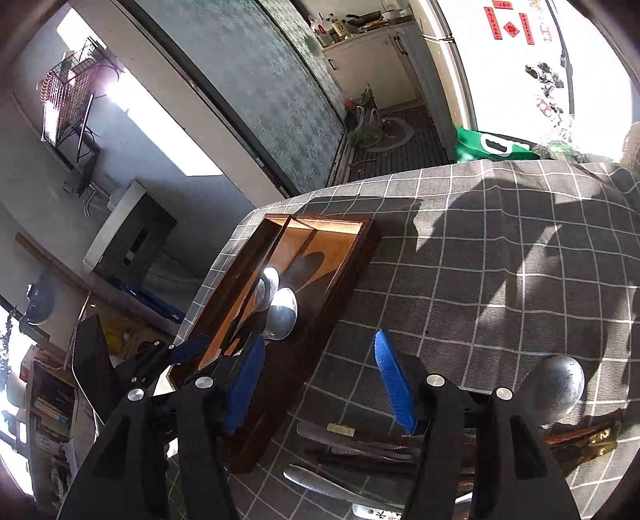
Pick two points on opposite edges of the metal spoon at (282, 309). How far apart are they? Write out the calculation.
Real size ≈ 5.2 cm
Edge pixels: (277, 340), (287, 287)
Apparent size = √((287 - 277)² + (340 - 287)²) = 54 px
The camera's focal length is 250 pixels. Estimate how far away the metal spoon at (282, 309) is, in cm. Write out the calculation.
Distance from the camera = focal length × real size / apparent size = 250 × 5.2 / 54 = 24.1 cm
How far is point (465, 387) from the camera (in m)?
0.133
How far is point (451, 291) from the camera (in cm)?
17.8
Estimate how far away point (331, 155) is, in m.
1.272
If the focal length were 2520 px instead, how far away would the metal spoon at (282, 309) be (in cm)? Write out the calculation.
Distance from the camera = focal length × real size / apparent size = 2520 × 5.2 / 54 = 242.7 cm
